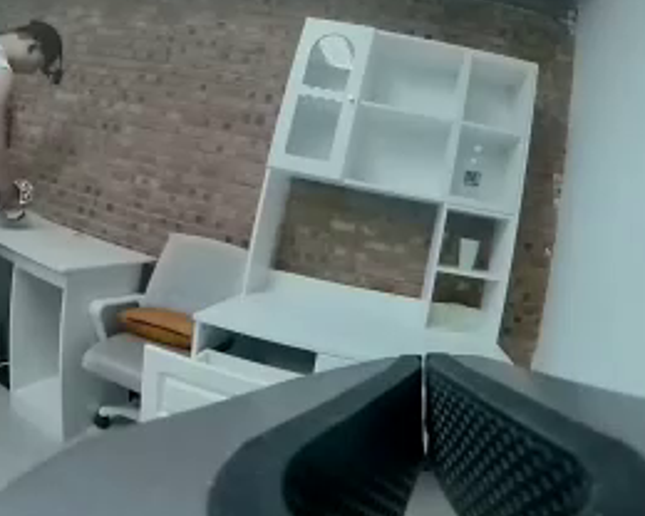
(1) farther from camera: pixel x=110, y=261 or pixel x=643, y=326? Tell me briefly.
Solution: Depth comparison of pixel x=110, y=261 and pixel x=643, y=326: the farther is pixel x=110, y=261.
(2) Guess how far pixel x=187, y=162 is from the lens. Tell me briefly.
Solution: From where the picture was taken, pixel x=187, y=162 is about 1.87 metres away.
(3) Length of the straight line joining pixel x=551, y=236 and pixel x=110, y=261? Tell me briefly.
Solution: Between pixel x=551, y=236 and pixel x=110, y=261, the distance is 1.99 metres.
